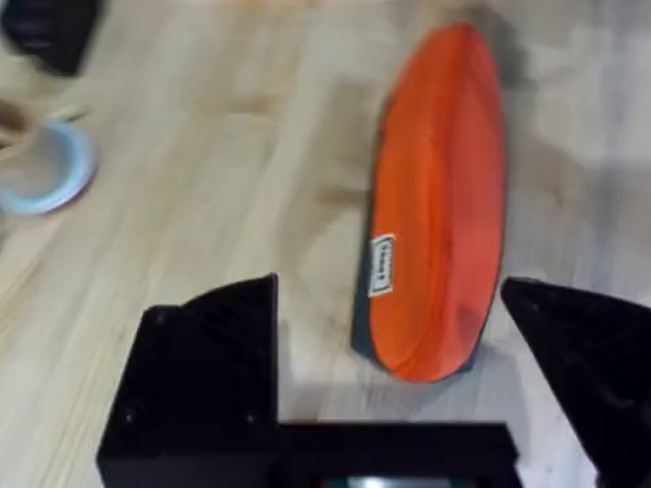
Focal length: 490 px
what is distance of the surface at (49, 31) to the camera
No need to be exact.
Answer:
It's roughly 37cm from the lens.
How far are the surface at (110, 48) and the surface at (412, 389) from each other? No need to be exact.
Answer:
Somewhere around 38cm.
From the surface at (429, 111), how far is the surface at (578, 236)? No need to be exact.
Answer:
Straight line: 16cm.
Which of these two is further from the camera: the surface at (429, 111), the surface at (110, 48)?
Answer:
The surface at (110, 48) is farther.
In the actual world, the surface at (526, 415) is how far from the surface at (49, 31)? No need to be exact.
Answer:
Roughly 44cm in a straight line.
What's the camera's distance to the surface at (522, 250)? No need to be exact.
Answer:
Estimated at 35cm.
